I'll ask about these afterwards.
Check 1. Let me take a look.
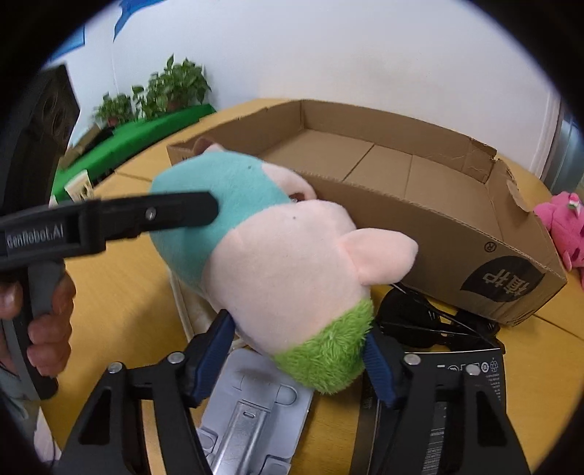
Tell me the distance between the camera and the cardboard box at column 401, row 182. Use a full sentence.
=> Along the camera's viewing axis, the cardboard box at column 401, row 182 is 31.6 cm out.
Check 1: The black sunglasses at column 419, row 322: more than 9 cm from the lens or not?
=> yes
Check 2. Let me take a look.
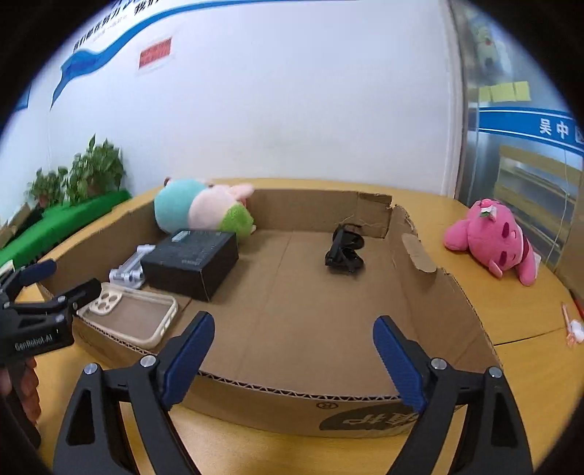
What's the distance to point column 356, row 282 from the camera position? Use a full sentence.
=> Along the camera's viewing axis, point column 356, row 282 is 28.4 cm out.
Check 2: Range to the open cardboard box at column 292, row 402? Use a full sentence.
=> The open cardboard box at column 292, row 402 is at a depth of 8.7 cm.
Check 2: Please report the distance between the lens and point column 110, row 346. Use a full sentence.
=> In camera coordinates, point column 110, row 346 has a depth of 10.8 cm.
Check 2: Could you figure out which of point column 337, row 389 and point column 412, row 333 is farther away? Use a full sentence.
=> Of the pair point column 337, row 389 and point column 412, row 333, the one farther out is point column 412, row 333.
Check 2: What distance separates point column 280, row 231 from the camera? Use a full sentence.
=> Measured from the camera, point column 280, row 231 is 42.3 cm away.
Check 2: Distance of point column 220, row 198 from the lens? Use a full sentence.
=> The depth of point column 220, row 198 is 33.8 cm.
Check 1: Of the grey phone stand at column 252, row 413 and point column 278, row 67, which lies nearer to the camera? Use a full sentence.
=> Of the grey phone stand at column 252, row 413 and point column 278, row 67, the lower depth value goes to the grey phone stand at column 252, row 413.
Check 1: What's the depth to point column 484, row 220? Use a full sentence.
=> Measured from the camera, point column 484, row 220 is 25.4 cm away.
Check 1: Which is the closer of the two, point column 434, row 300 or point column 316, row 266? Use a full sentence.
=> Depth-wise, of point column 434, row 300 and point column 316, row 266, the nearer is point column 316, row 266.
